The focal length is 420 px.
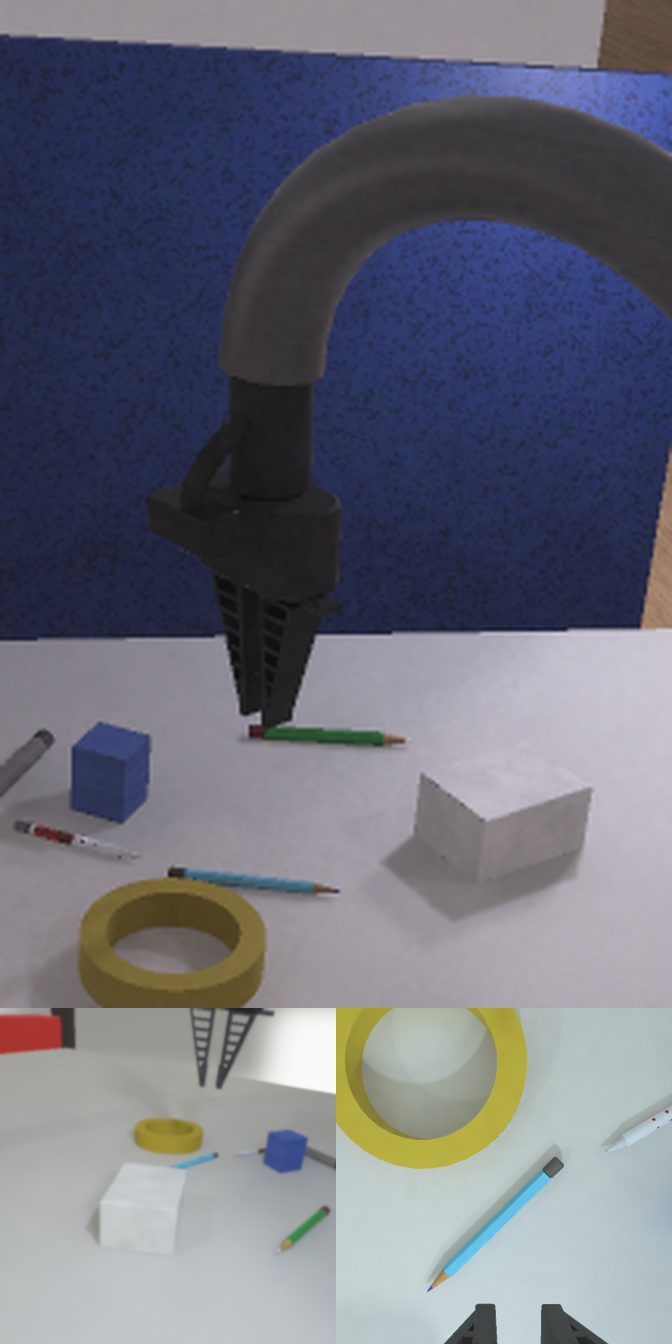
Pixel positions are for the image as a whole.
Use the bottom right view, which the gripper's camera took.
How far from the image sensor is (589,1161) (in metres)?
0.238

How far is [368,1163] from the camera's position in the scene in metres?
0.240

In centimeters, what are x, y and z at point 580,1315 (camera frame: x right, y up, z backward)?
(4.5, -8.1, -24.7)

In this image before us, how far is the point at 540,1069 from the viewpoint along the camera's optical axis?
0.233 meters

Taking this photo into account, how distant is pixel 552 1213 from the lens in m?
0.241

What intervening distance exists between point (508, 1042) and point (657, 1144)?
9.9 centimetres

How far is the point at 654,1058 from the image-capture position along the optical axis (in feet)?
0.761

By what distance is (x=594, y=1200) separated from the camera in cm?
24.0

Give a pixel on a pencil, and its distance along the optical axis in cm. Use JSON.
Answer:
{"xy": [498, 1221], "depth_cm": 23.5}

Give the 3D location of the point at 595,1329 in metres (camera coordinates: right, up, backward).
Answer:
(0.053, -0.089, -0.248)

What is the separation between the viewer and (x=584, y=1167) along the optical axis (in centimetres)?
23.8

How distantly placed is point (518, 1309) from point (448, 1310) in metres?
0.041

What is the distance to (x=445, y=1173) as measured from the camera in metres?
0.240

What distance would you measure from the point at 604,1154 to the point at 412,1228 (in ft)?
0.383
